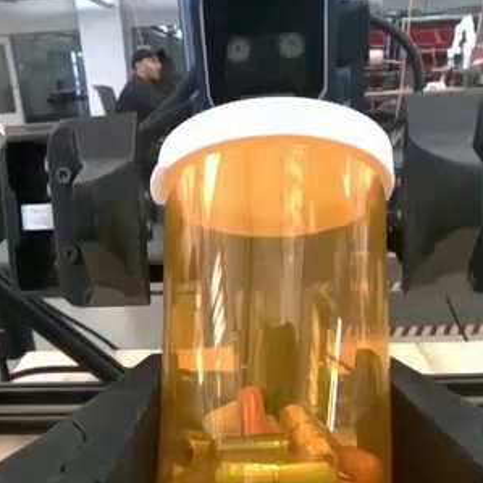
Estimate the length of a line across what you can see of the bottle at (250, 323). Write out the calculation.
Physical size ≈ 3.9 cm
Opposite edges: (164, 323), (386, 324)
Size in pixels = √((386 − 164)² + (324 − 323)²) = 222 px
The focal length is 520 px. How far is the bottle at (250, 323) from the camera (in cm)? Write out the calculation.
Depth = focal length × physical size ÷ size in pixels = 520 × 3.9 ÷ 222 = 9.1 cm
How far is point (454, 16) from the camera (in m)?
4.179
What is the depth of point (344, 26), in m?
0.179
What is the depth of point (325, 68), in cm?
18.2
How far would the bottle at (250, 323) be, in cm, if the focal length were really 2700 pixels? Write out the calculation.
Depth = focal length × physical size ÷ size in pixels = 2700 × 3.9 ÷ 222 = 47.4 cm
